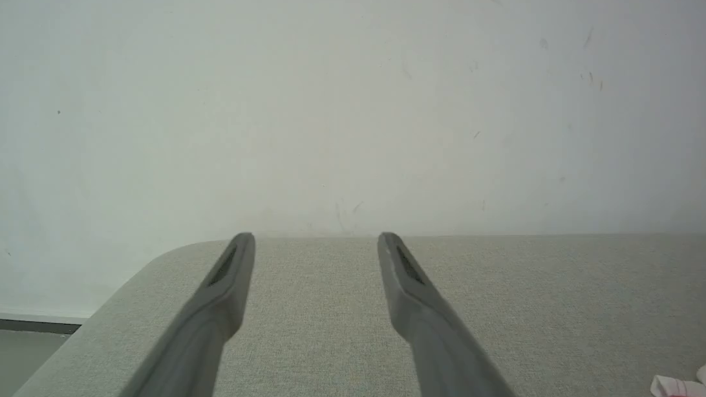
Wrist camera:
Tell me if pixel (481, 215) is nearer to the camera than 150cm.
Yes.

Need depth of pixel (356, 214) from the camera.
62.1cm.

Distance of pixel (278, 130) from the lens?
54.4cm.

Give the depth of pixel (324, 208) relative to the camera.
61.7cm.

Say the depth of pixel (81, 281).
69.9cm.

Is it the case that pixel (123, 139) is closer to the camera than pixel (633, 341)?
No.

